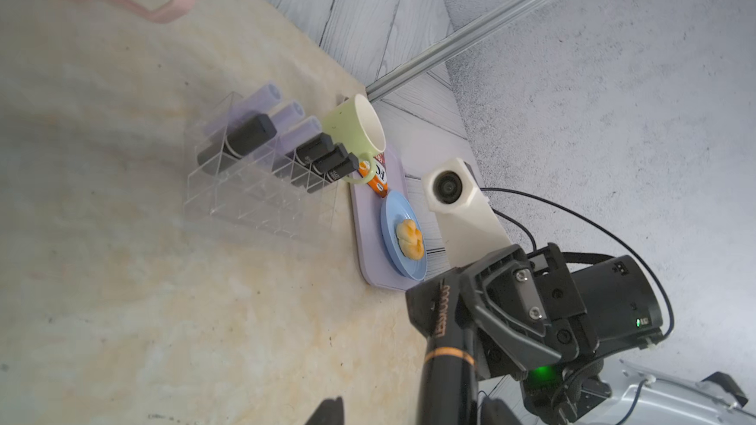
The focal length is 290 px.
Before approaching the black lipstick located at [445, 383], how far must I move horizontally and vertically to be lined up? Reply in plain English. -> The end effector points straight at the black lipstick located at [445, 383] after shifting 13 mm right and 7 mm up.
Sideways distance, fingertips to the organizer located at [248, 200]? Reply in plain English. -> Taken left-right from the claw, the organizer located at [248, 200] is located 167 mm left.
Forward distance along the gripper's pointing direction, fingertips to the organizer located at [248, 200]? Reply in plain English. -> Counting only the direction the gripper points, the organizer located at [248, 200] is ahead of the jaw tips by 235 mm.
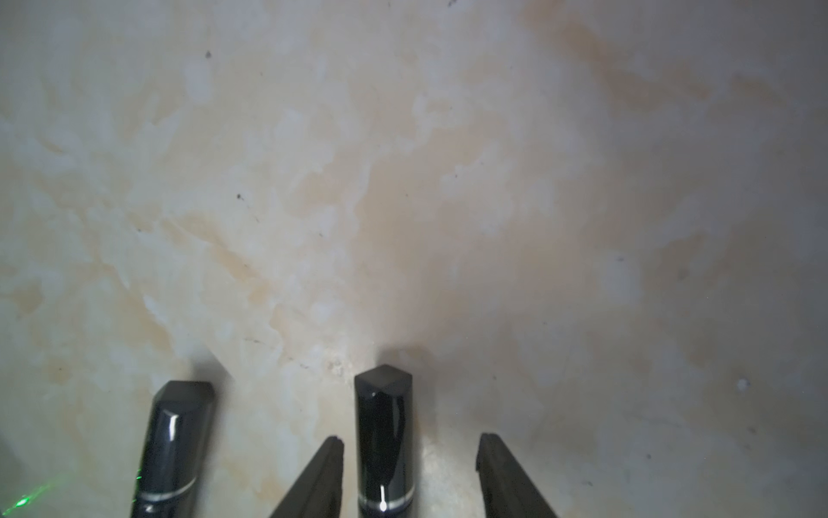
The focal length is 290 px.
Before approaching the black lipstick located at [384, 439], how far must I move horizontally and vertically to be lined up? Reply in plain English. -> The end effector points straight at the black lipstick located at [384, 439] after shifting 9 mm left and 2 mm up.
